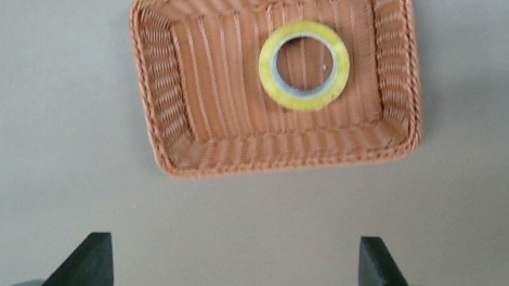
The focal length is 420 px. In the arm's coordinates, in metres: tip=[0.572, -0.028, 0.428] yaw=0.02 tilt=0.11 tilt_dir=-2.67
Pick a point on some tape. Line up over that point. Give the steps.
Tape: at (295, 99)
Going straight down, the gripper lands at: (285, 108)
Gap right in the picture ≈ 0.012 m
Gap up in the picture ≈ 0.012 m
Picture right, in the arm's axes = (cos(yaw), sin(yaw)) = (cos(0.02), sin(0.02)) = (1.000, 0.020)
Picture up, in the arm's axes = (-sin(yaw), cos(yaw)) = (-0.020, 1.000)
Move = gap right × picture right + gap up × picture up = 0.012 × (1.000, 0.020) + 0.012 × (-0.020, 1.000) = (0.012, 0.012) m
Target = tip + move = (0.572, -0.028) + (0.012, 0.012) = (0.584, -0.016) m
Length of the move = √(0.012² + 0.012²) = 0.017 m
Lined up before moving (within 0.02 m)? 0.017 < 0.02, so yes
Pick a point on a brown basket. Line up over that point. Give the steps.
Brown basket: at (200, 34)
Going straight down, the gripper lands at: (285, 108)
Gap right in the picture ≈ -0.118 m
Gap up in the picture ≈ 0.097 m
Picture right, in the arm's axes = (cos(yaw), sin(yaw)) = (cos(0.02), sin(0.02)) = (1.000, 0.020)
Picture up, in the arm's axes = (-sin(yaw), cos(yaw)) = (-0.020, 1.000)
Move = gap right × picture right + gap up × picture up = -0.118 × (1.000, 0.020) + 0.097 × (-0.020, 1.000) = (-0.120, 0.095) m
Target = tip + move = (0.572, -0.028) + (-0.120, 0.095) = (0.452, 0.067) m
Length of the move = √((-0.120)² + 0.095²) = 0.153 m
Lined up before moving (within 0.02 m)? 0.153 ≥ 0.02, so no
